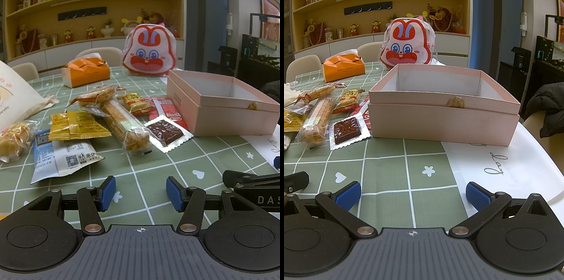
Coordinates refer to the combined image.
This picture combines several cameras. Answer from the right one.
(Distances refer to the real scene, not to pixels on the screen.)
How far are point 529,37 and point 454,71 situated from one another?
2.169 meters

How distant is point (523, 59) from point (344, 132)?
7.577 ft

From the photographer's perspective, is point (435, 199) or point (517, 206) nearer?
point (517, 206)

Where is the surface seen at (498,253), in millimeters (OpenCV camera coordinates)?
(26, 38, 40)

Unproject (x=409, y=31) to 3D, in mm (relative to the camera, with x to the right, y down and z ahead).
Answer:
(-44, -383, 470)

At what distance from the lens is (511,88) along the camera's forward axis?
1.909 meters

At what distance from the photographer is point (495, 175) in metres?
0.172

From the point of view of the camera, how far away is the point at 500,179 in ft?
0.549

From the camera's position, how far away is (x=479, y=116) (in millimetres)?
195

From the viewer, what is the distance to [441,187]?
15.7cm

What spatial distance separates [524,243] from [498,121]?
17.7cm

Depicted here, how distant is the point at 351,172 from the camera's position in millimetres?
165

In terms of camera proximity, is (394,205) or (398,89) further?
(398,89)

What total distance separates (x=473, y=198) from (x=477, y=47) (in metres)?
3.429

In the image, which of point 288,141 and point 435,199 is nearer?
point 435,199

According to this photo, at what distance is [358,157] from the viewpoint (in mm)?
185

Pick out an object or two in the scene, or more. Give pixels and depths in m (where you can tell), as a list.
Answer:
- dark jacket (558, 105)
- white paper sheet (508, 170): 0.179 m

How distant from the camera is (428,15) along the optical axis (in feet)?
4.016
